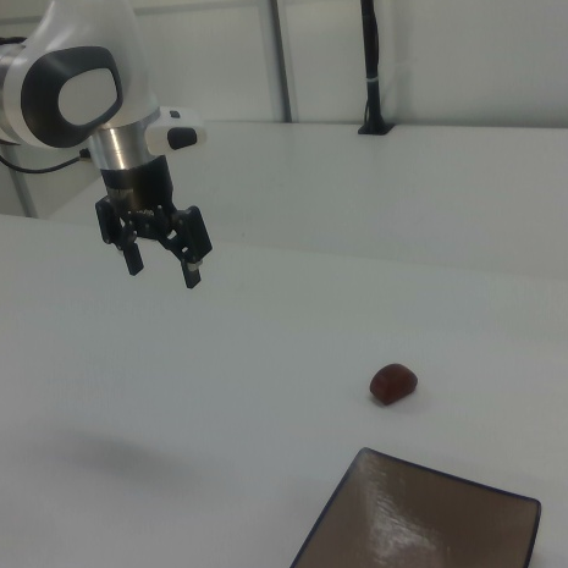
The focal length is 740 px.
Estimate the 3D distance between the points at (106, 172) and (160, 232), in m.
0.091
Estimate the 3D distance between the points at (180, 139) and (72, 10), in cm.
17.1
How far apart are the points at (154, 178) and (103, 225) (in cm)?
12.7
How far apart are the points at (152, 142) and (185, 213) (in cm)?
9.0
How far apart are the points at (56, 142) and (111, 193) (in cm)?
13.7
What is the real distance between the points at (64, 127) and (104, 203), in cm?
21.3
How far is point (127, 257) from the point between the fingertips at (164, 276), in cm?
5.2
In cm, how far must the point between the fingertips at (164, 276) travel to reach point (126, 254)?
5.4
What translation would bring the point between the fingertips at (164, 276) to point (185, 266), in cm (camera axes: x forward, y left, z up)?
-5.1, -2.8, 1.1
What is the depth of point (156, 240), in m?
0.858
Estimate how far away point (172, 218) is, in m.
0.840
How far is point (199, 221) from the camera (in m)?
0.839
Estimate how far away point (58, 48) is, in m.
0.682
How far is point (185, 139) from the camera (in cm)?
79.7
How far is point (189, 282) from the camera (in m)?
0.880
